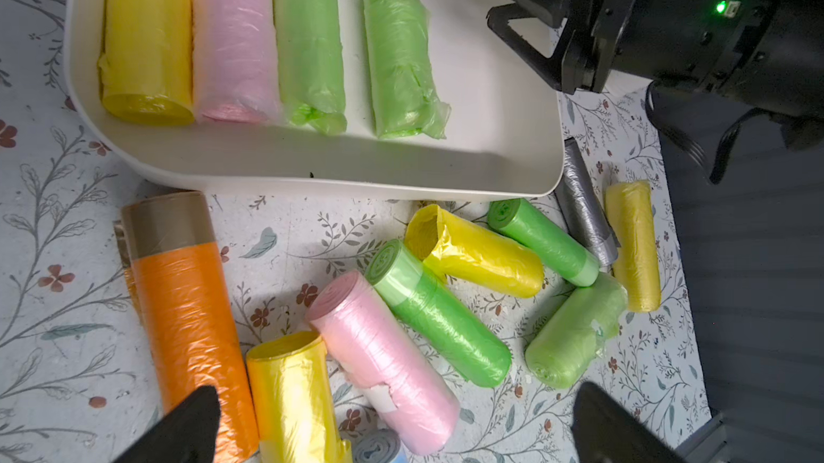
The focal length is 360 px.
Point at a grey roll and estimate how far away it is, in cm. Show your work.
Location: (581, 207)
Edge pixels: (563, 215), (599, 200)
Span in the image = sqrt((599 - 563)**2 + (215 - 200)**2) = 39 px
Physical span ~ 4.4 cm
Distance = focal length * physical span / span in the image = 360 * 4.4 / 39 = 40.6 cm
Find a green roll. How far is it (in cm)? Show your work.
Location: (305, 13)
Edge pixels: (274, 21), (338, 16)
Span in the image = sqrt((338 - 274)**2 + (21 - 16)**2) = 64 px
Physical span ~ 4.6 cm
Distance = focal length * physical span / span in the image = 360 * 4.6 / 64 = 25.9 cm
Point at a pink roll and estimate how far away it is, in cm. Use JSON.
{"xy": [234, 8], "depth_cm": 22.0}
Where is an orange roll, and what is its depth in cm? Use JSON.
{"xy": [186, 323], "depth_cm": 19.4}
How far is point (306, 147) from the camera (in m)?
0.282
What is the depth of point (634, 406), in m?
0.471
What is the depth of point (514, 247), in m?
0.333
